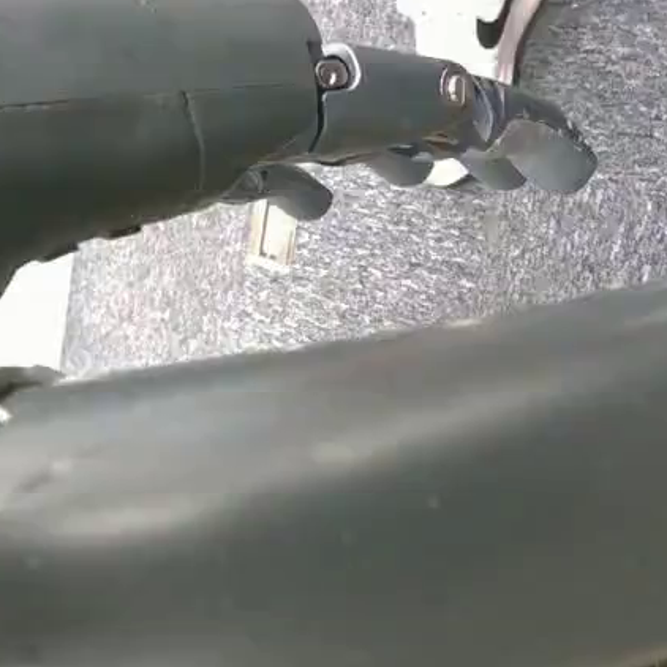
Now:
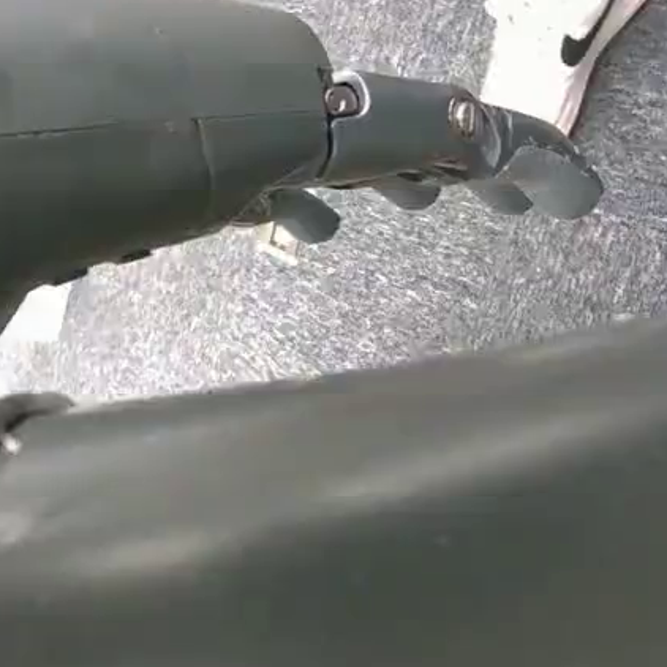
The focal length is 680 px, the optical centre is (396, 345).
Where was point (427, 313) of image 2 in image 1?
[425, 300]
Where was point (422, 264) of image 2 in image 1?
[414, 252]
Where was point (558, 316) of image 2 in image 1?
[557, 282]
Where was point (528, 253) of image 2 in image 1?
[520, 224]
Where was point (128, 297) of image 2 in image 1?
[122, 330]
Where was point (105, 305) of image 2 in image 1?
[99, 342]
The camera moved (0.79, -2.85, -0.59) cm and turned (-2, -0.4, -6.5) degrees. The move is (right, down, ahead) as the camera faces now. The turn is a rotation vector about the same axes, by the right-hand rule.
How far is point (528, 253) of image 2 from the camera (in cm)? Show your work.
Same point in image 1: (520, 224)
Lens distortion: small
Without the rotation = (520, 224) rotated by (2, 0.4, 6.5) degrees = (540, 214)
Disparity in y = 214 − 253 = -39 px
Pixels from centre = 214 − 345 = -131 px
Depth = (focal length × move down − pixels from centre × move ahead) / disparity = (680 × (-2.85) − (-131) × (-0.59)) / (-39) = (-1938 − 77.29) / (-39) = -2015.29 / (-39) = 51.7 cm
